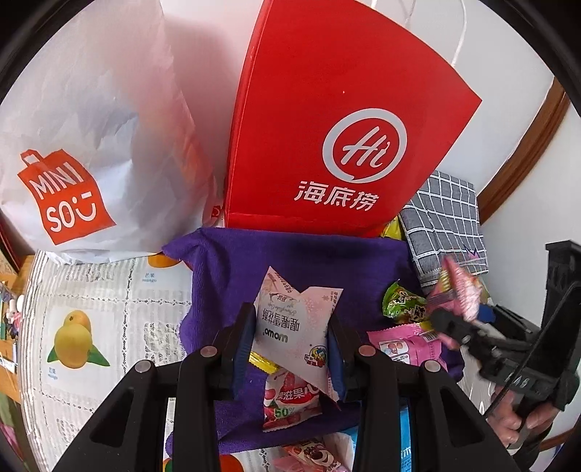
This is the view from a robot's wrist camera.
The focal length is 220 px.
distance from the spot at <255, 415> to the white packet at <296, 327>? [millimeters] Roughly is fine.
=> 118 mm
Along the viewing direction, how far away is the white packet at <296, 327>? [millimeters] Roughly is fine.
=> 107 mm
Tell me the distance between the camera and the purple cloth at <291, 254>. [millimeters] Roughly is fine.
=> 263 mm
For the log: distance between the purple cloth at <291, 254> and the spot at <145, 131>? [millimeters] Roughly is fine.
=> 200 mm
